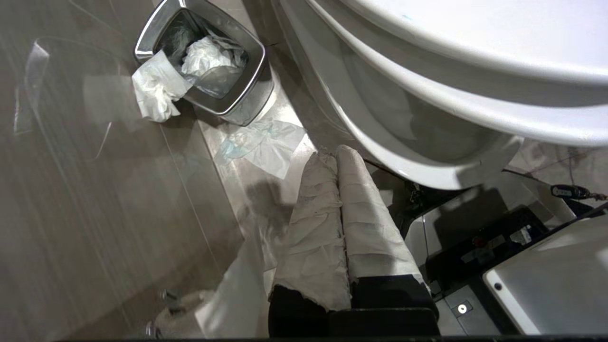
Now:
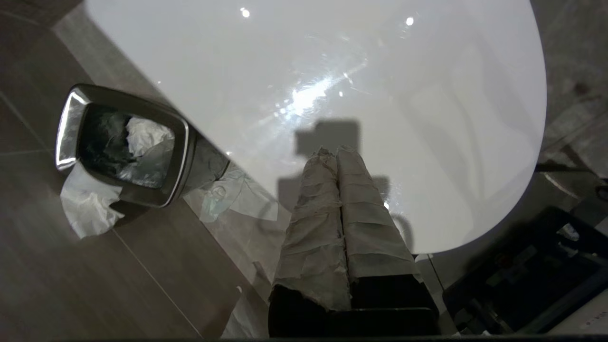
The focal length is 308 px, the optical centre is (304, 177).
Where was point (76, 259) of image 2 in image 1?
[138, 130]
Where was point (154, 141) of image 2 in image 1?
[211, 67]
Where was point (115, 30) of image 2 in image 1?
out of view
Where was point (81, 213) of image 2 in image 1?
[147, 97]
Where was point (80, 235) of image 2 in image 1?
[143, 114]
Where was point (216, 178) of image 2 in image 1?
[244, 124]
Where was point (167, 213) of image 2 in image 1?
[192, 140]
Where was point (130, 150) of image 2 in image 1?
[185, 68]
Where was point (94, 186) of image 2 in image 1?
[168, 76]
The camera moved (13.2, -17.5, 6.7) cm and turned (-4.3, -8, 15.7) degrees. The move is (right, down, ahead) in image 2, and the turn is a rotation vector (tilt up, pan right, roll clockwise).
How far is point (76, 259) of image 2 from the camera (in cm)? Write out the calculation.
Same point in image 1: (138, 130)
Lens distortion: small
With the camera's turn undone = (138, 130) rotated by (4.3, 8, -15.7) degrees = (179, 149)
Shift in y = 149 - 259 = -110 px
Pixels from centre = 149 - 177 = -28 px
Depth = (focal length * move down - pixels from centre * move ahead) / shift = (308 * (-17.5) - (-28) * 6.7) / (-110) = (-5390 - (-187.6)) / (-110) = -5202.4 / (-110) = 47.3 cm
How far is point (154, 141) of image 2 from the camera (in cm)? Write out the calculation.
Same point in image 1: (211, 67)
Lens distortion: small
With the camera's turn undone = (211, 67) rotated by (4.3, 8, -15.7) degrees = (225, 69)
Shift in y = 69 - 141 = -72 px
Pixels from centre = 69 - 177 = -108 px
Depth = (focal length * move down - pixels from centre * move ahead) / shift = (308 * (-17.5) - (-108) * 6.7) / (-72) = (-5390 - (-723.6)) / (-72) = -4666.4 / (-72) = 64.8 cm
